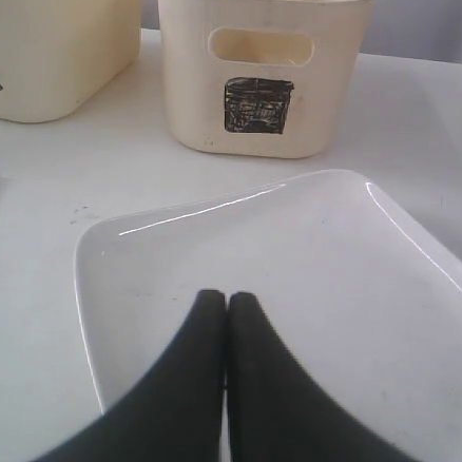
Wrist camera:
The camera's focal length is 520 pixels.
- Up/down to aim the jaws at the white plate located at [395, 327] (camera frame): down
- left/right shift for the white plate (mm): right 105
- gripper approach distance the white plate (mm): 167
